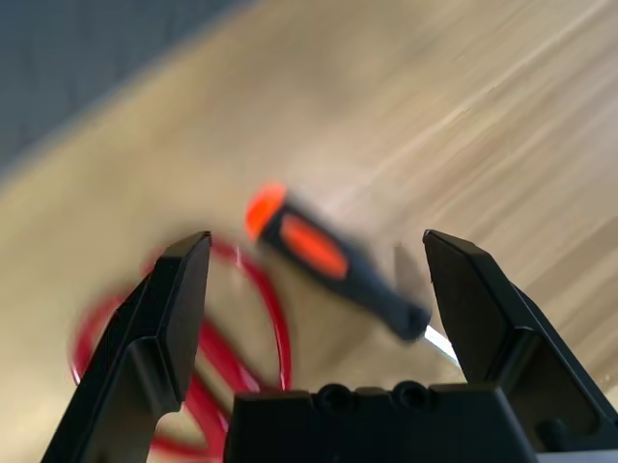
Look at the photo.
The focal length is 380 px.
[request] the depth at the thin-bladed red-handled metal scissors at x=272, y=307? No need to be exact. Spell it out.
[reply] seventeen centimetres
[request] Please compute the straight-line distance between the spot at pixel x=578, y=350 and the thin-bladed red-handled metal scissors at x=272, y=307. No need to be exact. Spell it out.
[reply] thirteen centimetres
[request] Length of the straight line joining the spot at pixel x=558, y=424 and the spot at pixel x=603, y=334? No need to be exact. Spell it out.
[reply] twelve centimetres
[request] How far away from the viewer does the spot at pixel x=370, y=36 sit? No need to be exact. Spell it out.
[reply] eighteen centimetres
[request] how far away is the spot at pixel x=574, y=101 from the camera in this shot
No need to be exact. Spell it out.
[reply] seventeen centimetres
[request] Using depth, how far is the spot at pixel x=574, y=101 from the spot at pixel x=246, y=79? No need to be exact. Spell it out.
[reply] fifteen centimetres
[request] Who's closer to the camera, the spot at pixel x=246, y=79 or the spot at pixel x=558, y=424?
[reply] the spot at pixel x=558, y=424
[request] Let me know the depth of the spot at pixel x=603, y=334. No need to be exact. Spell it out.
[reply] sixteen centimetres
